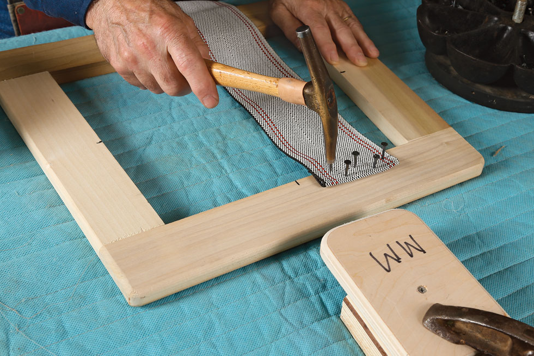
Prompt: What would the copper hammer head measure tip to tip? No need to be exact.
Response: Approx. 123 millimetres.

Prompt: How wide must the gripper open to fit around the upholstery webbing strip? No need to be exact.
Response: Approx. 66 millimetres.

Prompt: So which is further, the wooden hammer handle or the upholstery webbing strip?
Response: The upholstery webbing strip.

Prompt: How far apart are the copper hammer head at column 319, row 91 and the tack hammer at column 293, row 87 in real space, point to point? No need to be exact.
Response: Approx. 36 millimetres.

